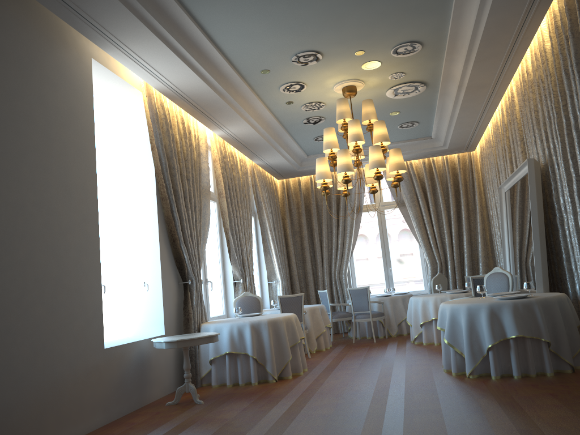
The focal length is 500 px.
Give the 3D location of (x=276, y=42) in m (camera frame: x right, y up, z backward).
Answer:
(-0.17, 2.24, -6.40)

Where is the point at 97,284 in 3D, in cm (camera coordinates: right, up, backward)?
(-206, -72, -536)

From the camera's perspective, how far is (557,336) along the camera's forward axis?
557cm

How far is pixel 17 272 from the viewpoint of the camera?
4288 mm

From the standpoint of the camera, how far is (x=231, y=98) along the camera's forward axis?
24.9ft

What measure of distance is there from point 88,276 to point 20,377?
129 cm

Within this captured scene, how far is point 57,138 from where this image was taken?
5.03m

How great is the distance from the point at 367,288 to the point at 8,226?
23.3ft

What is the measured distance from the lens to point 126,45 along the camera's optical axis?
5600 mm

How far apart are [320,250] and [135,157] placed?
6611mm

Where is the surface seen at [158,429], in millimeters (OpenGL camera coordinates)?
(-1256, -2027, -4813)

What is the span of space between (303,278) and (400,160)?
20.2 feet

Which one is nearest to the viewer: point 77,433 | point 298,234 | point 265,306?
point 77,433

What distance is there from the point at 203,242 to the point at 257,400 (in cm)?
306

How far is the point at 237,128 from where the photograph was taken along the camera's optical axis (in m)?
8.81

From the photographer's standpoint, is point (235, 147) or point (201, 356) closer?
point (201, 356)

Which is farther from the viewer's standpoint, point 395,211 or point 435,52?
point 395,211

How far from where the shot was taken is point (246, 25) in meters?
5.93

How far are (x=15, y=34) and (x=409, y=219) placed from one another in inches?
384

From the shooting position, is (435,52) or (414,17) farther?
(435,52)

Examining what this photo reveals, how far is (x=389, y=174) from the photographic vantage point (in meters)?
7.94

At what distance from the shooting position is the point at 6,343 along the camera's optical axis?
4.08 metres

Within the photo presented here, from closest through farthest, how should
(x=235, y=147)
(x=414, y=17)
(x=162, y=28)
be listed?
1. (x=162, y=28)
2. (x=414, y=17)
3. (x=235, y=147)
